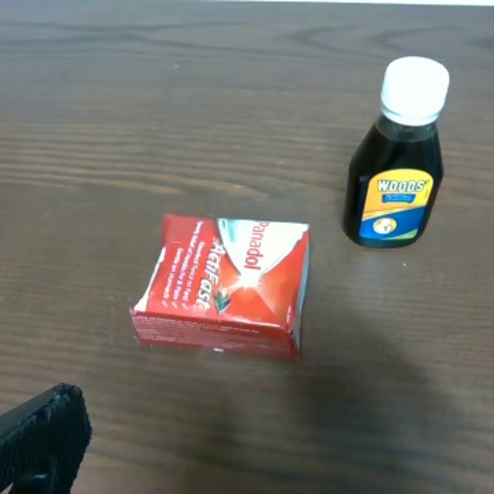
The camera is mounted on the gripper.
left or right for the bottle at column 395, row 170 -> right
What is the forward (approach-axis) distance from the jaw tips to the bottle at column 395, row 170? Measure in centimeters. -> 15.8 centimeters
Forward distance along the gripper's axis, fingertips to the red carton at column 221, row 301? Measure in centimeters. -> 11.4 centimeters
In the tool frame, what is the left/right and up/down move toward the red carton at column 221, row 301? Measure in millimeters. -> 32 millimeters left / 48 millimeters down
